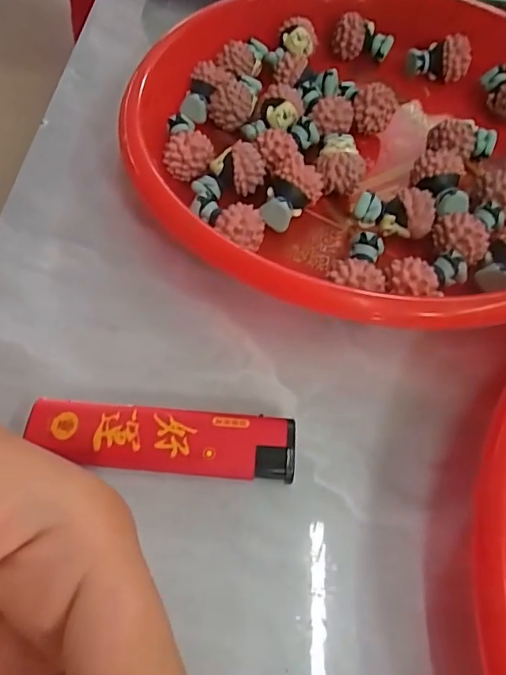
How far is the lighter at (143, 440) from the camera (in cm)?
14.7
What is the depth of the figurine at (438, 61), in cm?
24.2
